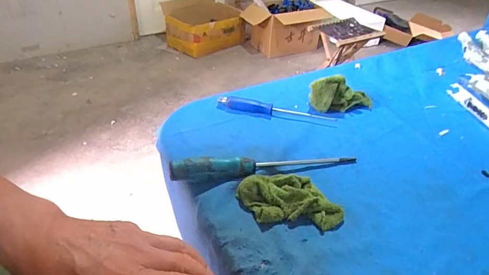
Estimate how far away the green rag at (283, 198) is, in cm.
41.0
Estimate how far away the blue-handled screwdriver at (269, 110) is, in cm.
57.5
